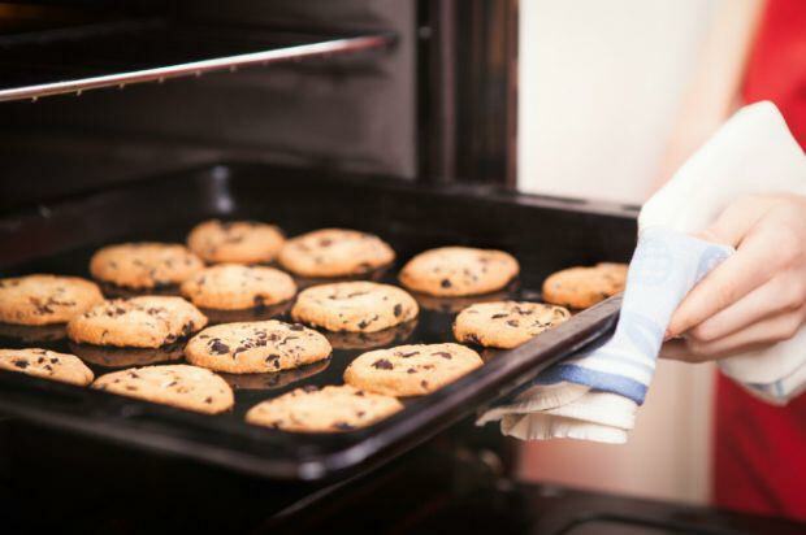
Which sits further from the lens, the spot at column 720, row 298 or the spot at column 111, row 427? As for the spot at column 111, row 427 and the spot at column 720, row 298, the farther away is the spot at column 720, row 298.
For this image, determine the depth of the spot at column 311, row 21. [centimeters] The spot at column 311, row 21 is at a depth of 111.9 cm.
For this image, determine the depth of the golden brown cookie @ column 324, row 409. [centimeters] The golden brown cookie @ column 324, row 409 has a depth from the camera of 78.6 cm.
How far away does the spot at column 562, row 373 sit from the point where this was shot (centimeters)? The distance from the camera to the spot at column 562, row 373 is 83.2 cm.
